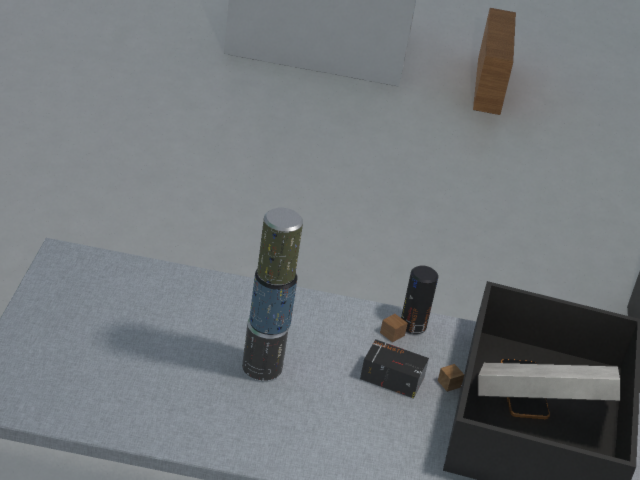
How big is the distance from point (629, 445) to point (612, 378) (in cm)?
12.6

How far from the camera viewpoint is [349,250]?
4098mm

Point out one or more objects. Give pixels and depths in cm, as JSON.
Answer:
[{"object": "box", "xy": [549, 381], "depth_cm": 220.4}]

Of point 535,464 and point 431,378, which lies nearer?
point 535,464

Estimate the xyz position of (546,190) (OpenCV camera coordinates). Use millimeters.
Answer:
(813, -178, 4543)

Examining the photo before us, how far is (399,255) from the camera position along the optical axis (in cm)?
411.1

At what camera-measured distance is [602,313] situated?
7.813ft

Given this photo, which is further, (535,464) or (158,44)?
(158,44)

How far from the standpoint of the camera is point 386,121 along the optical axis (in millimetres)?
4791

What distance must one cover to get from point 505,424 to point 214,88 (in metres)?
2.807

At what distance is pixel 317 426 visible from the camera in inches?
87.06

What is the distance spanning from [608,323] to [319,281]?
5.410ft

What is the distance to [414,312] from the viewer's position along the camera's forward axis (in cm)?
241.1

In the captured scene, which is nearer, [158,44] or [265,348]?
[265,348]

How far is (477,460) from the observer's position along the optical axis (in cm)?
213.2

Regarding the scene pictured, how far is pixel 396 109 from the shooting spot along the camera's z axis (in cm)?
487.4

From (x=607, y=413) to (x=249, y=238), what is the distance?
1934mm

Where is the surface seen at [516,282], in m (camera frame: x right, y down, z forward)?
(0.632, 0.137, 4.074)
